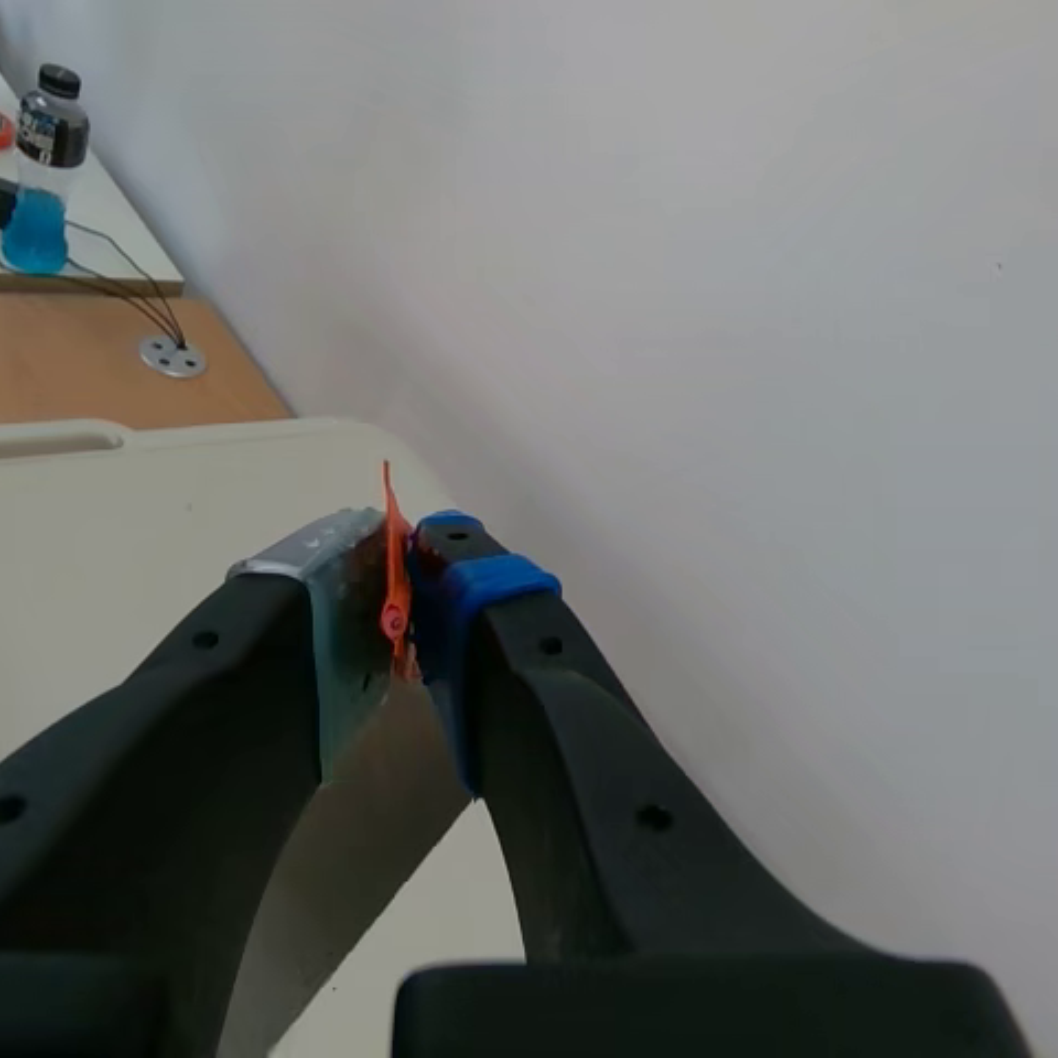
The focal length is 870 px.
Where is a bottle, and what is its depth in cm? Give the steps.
Pixel: (56, 126)
Opposite edges: (35, 273), (61, 67)
Apparent size = sqrt((61 - 35)^2 + (273 - 67)^2) = 208 px
Actual size ≈ 22.4 cm
Depth = focal length * actual size / apparent size = 870 * 22.4 / 208 = 93.7 cm
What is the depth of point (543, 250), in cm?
73.2
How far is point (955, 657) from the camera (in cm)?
56.1
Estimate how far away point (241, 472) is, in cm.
57.7
